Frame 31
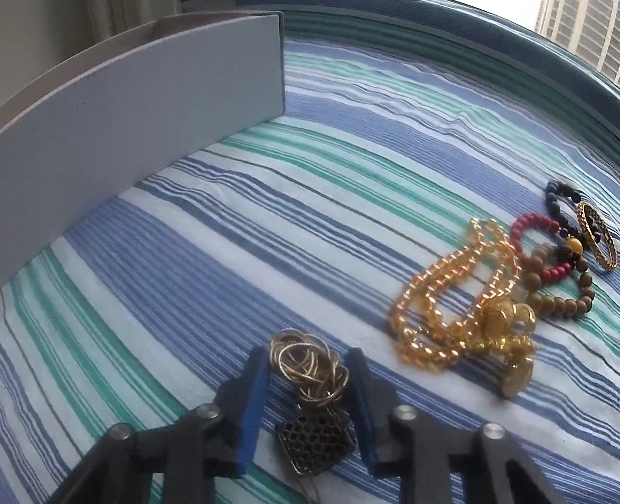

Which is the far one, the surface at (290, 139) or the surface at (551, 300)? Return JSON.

{"result": "surface at (290, 139)"}

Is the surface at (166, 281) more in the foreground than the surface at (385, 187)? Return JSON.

{"result": true}

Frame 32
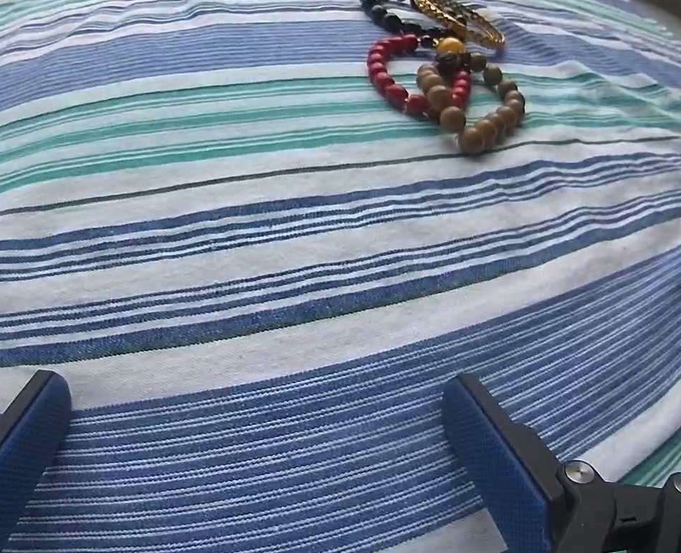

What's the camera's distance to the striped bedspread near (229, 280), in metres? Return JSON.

{"result_m": 0.128}

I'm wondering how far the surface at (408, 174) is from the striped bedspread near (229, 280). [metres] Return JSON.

{"result_m": 0.081}

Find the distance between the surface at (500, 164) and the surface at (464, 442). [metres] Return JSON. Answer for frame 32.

{"result_m": 0.123}

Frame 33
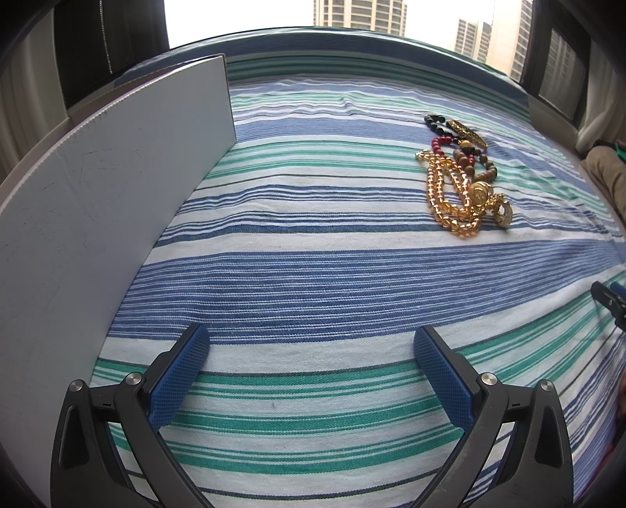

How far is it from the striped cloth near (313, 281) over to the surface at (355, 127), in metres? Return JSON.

{"result_m": 0.209}

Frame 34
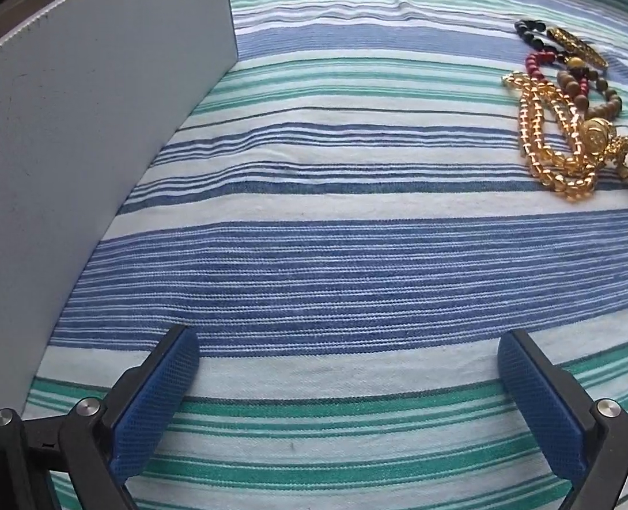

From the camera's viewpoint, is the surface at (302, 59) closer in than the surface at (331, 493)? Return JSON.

{"result": false}

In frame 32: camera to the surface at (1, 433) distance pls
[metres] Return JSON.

{"result_m": 0.068}

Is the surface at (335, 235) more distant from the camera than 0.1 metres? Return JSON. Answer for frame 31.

{"result": true}

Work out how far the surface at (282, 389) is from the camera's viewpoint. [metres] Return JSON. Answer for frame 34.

{"result_m": 0.106}

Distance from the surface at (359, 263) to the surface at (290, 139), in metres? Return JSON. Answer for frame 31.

{"result_m": 0.127}

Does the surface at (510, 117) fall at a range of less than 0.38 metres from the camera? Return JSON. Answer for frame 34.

{"result": true}

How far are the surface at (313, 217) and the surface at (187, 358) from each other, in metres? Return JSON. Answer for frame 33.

{"result_m": 0.112}

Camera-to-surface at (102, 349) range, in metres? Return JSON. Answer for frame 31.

{"result_m": 0.121}

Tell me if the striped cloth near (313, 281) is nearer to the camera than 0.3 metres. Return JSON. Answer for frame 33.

{"result": true}

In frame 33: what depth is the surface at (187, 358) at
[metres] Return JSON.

{"result_m": 0.084}

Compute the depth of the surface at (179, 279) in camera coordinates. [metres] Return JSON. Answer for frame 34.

{"result_m": 0.129}

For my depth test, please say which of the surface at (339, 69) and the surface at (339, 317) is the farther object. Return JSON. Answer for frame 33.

{"result": "surface at (339, 69)"}

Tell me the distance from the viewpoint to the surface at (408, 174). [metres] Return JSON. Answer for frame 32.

{"result_m": 0.166}

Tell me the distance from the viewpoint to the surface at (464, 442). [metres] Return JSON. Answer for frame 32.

{"result_m": 0.102}

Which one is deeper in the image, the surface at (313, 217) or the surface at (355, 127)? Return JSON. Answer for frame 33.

{"result": "surface at (355, 127)"}

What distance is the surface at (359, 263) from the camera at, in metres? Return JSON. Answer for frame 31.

{"result_m": 0.156}

